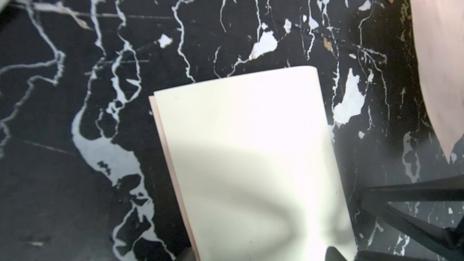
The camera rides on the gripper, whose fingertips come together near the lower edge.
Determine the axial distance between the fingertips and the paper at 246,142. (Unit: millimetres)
about 37 millimetres
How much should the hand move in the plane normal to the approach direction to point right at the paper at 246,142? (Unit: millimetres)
left 8 millimetres, then up 42 millimetres
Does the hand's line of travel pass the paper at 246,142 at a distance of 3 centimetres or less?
no
